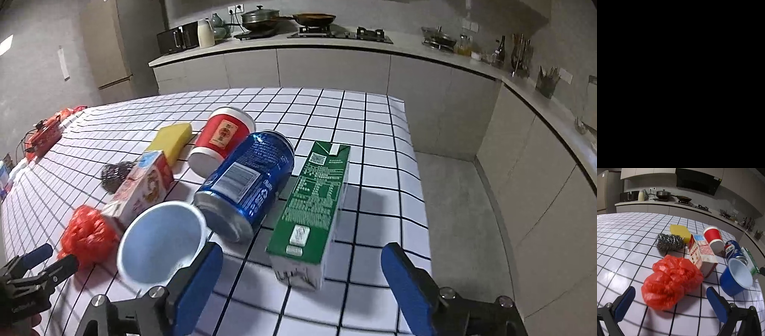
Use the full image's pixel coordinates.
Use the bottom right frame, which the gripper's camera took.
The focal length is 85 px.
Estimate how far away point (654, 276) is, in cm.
12.2
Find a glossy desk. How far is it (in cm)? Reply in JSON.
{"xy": [603, 254], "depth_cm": 18.8}
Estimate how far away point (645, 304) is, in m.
0.127
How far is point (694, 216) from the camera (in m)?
1.334
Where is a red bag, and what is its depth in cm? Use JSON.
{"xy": [671, 283], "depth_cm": 11.5}
